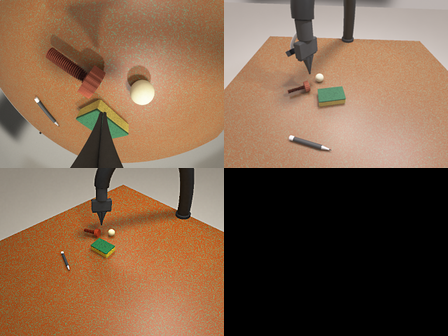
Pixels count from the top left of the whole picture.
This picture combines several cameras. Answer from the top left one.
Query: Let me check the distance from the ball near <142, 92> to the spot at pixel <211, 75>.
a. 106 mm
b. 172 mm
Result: b
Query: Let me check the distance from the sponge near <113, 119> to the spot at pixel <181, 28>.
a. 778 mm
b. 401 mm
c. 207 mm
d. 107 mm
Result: c
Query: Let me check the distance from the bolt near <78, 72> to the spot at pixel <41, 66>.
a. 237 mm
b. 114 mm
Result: b
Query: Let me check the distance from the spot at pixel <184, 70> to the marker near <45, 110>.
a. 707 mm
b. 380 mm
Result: b
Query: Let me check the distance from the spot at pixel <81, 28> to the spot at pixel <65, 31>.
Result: 29 mm.
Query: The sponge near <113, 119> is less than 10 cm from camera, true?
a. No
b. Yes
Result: a
